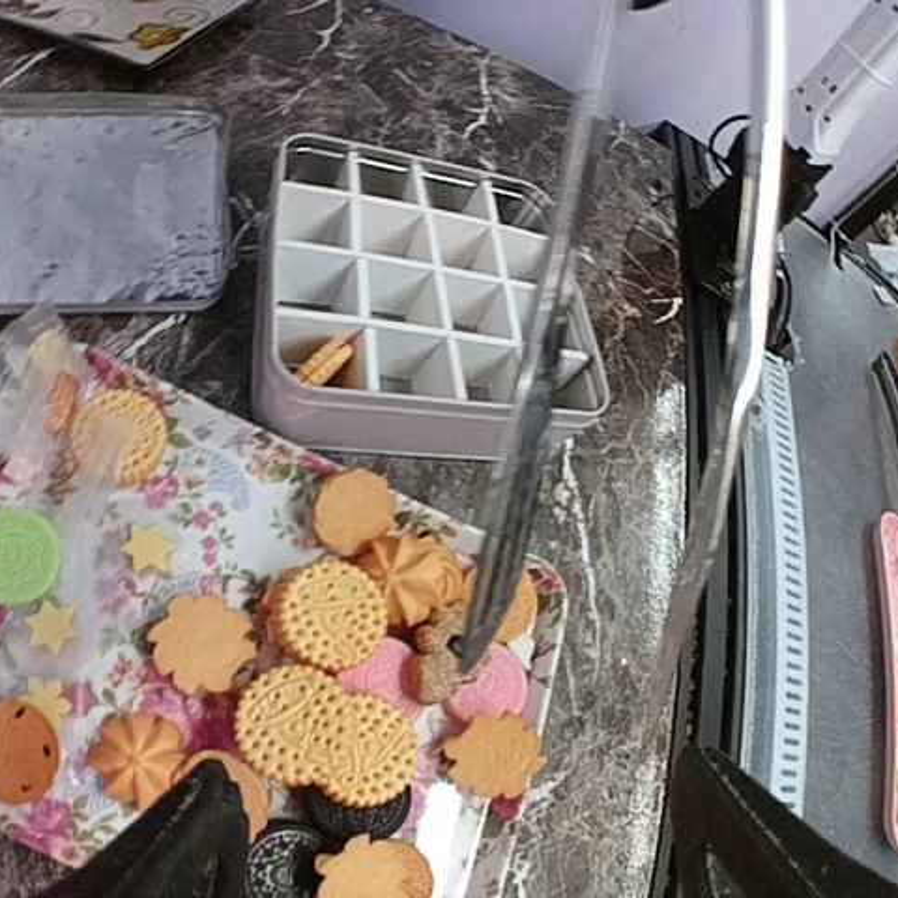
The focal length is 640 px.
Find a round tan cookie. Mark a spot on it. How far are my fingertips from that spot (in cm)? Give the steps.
Where the fingertips would meet: at (461, 792), depth ≈ 9.2 cm
Round tan cookie: at (332, 608), depth ≈ 26.2 cm
Ahead = object depth - fingertip depth = 26.2 - 9.2 = 17.0 cm
Right of the fingertips ≈ -5.0 cm
Down from the fingertips ≈ 1.2 cm
Total distance = sqrt(ahead^2 + right^2 + down^2) = sqrt(17.0^2 + (-5.0)^2 + 1.2^2) = 17.8 cm
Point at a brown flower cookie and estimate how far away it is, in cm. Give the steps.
Location: (356, 504)
Edges: (316, 534), (386, 485)
Apparent size = sqrt((386 - 316)^2 + (534 - 485)^2) = 85 px
Actual size ≈ 4.0 cm
Distance = focal length * actual size / apparent size = 640 * 4.0 / 85 = 30.1 cm
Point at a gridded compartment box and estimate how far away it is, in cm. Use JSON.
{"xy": [406, 257], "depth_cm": 36.6}
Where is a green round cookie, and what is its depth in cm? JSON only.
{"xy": [15, 550], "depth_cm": 23.1}
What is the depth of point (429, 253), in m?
0.349
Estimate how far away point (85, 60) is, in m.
0.378
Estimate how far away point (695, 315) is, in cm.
51.6
